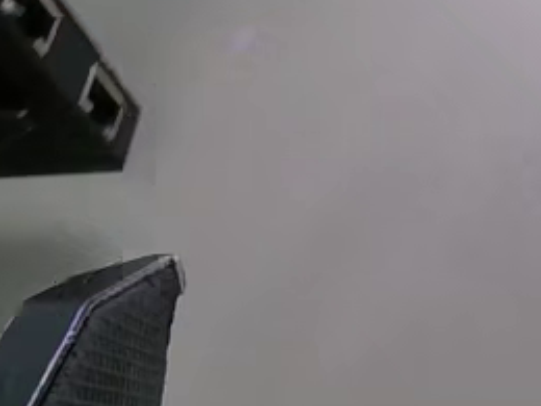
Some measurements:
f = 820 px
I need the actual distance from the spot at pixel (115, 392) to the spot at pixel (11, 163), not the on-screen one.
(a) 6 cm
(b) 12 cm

b

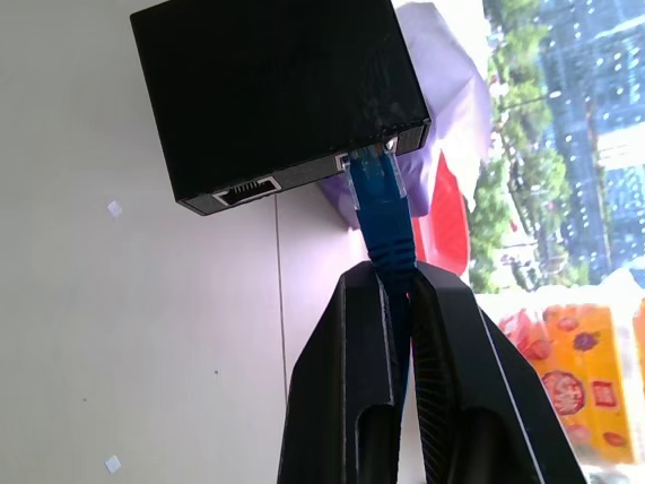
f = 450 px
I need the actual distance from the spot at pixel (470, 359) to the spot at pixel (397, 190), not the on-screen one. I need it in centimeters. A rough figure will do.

4 cm.

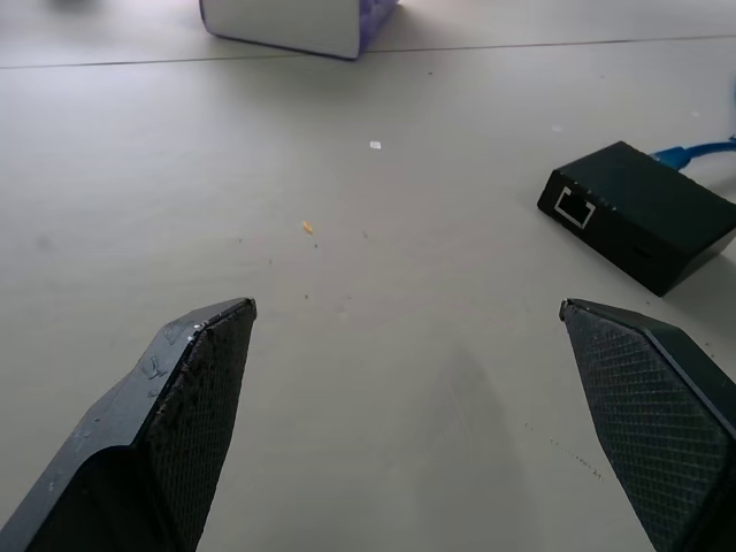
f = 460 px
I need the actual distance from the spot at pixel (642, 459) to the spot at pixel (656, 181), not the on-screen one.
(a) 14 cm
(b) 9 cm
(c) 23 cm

a

